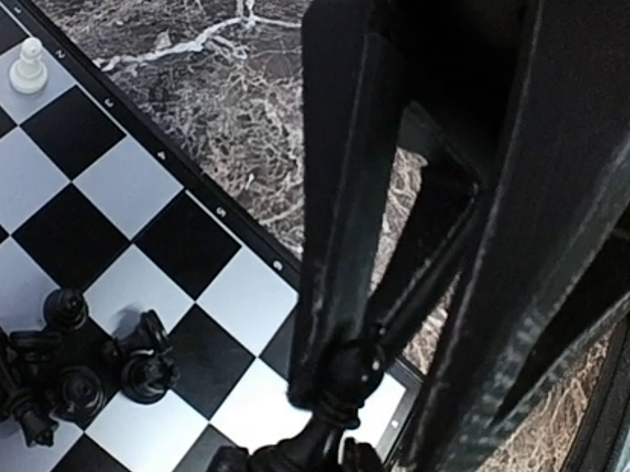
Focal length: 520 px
Pixel (468, 313) appears at a camera distance of 6.9 centimeters.
The distance from pixel (468, 313) to pixel (248, 155) is 18.9 centimeters.
The z-distance from the camera to pixel (248, 155) is 24.3 centimeters.
Depth-wise, of pixel (491, 436) and pixel (172, 167), the nearer is pixel (491, 436).
